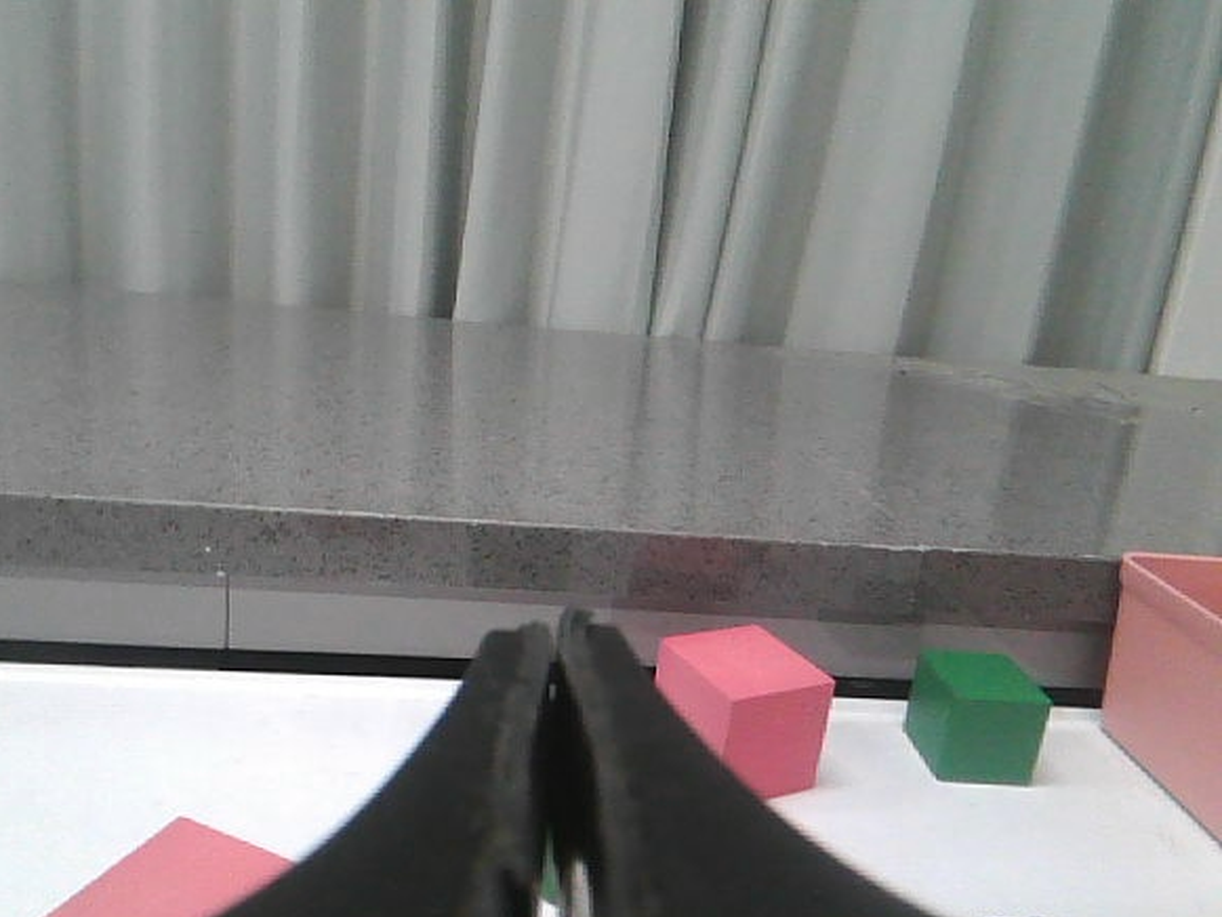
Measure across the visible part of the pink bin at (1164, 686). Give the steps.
True span ≈ 11.9 cm
Edges: (1163, 556), (1163, 785)
Span in the image = 785 − 556 = 229 px
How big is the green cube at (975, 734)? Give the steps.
True span ≈ 6.6 cm
Edges: (971, 781), (983, 653)
Span in the image = √((983 − 971)² + (781 − 653)²) = 129 px
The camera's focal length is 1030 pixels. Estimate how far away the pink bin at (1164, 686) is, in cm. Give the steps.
Distance = focal length × true span ÷ span in the image = 1030 × 11.9 ÷ 229 = 53.5 cm
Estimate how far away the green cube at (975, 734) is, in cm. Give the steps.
Distance = focal length × true span ÷ span in the image = 1030 × 6.6 ÷ 129 = 52.7 cm
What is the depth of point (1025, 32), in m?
1.115
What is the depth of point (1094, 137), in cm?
115.7
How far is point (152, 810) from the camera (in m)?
0.445
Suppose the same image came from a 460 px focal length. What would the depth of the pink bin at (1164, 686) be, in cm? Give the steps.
Distance = focal length × true span ÷ span in the image = 460 × 11.9 ÷ 229 = 23.9 cm
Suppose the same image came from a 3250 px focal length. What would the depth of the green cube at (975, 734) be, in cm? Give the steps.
Distance = focal length × true span ÷ span in the image = 3250 × 6.6 ÷ 129 = 166.3 cm
